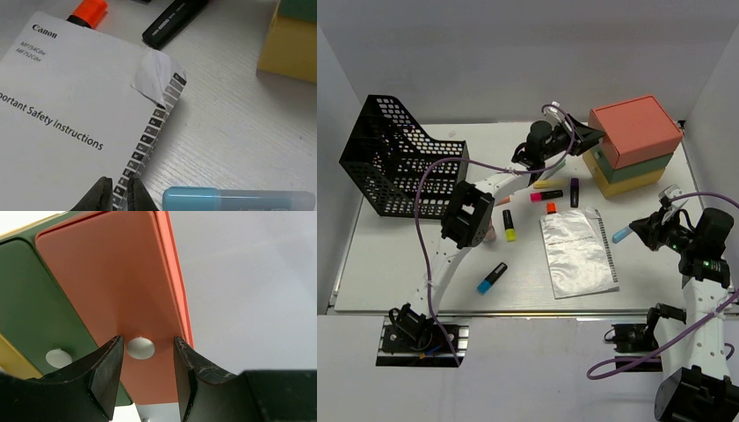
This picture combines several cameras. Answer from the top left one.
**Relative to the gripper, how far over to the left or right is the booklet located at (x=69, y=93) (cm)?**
5.4 centimetres to the left, roughly.

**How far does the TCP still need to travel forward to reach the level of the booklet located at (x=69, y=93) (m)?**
It's 0.166 metres.

